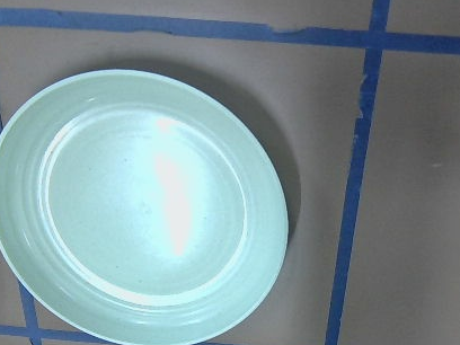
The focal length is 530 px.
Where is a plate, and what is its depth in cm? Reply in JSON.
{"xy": [136, 202], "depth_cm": 35.6}
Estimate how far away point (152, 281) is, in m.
0.382
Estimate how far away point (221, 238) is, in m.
0.363
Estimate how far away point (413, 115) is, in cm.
32.4
